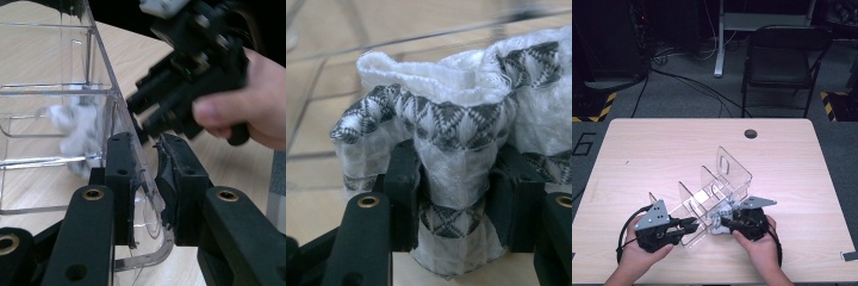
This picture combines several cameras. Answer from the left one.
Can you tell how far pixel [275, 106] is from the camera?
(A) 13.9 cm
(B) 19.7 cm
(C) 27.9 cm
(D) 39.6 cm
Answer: B
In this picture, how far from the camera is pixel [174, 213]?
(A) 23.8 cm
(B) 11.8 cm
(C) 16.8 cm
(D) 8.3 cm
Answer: D
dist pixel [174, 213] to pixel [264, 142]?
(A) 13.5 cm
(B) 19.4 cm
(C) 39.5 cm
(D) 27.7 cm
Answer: B
